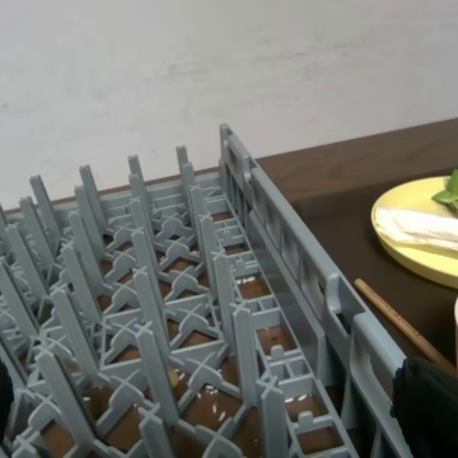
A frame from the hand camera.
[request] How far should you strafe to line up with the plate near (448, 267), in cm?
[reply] 21.0 cm right
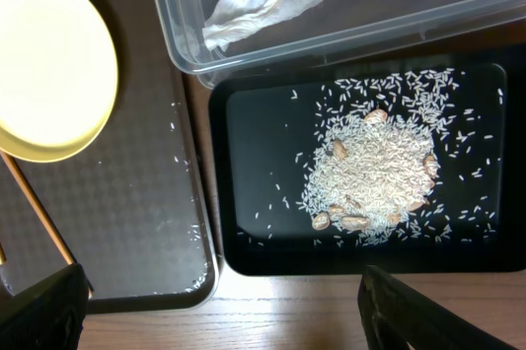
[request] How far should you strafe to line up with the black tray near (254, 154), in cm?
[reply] 3.4 cm right
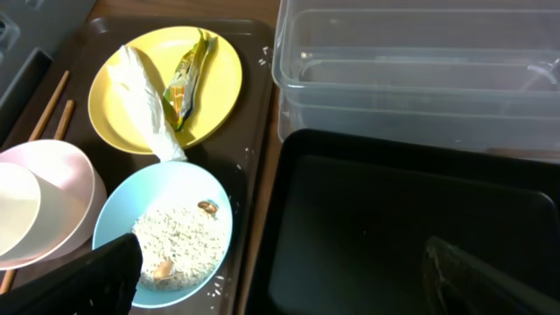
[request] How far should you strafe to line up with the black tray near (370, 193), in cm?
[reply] 9.1 cm right
